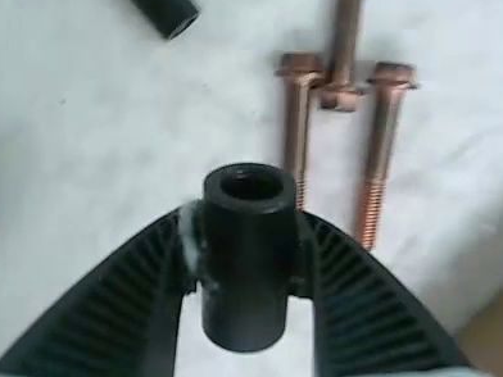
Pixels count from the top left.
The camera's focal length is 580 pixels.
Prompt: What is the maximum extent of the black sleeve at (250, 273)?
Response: 4.0 centimeters

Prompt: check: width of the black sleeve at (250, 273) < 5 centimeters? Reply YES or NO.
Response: YES

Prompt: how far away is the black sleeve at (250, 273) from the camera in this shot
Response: 11.4 centimeters

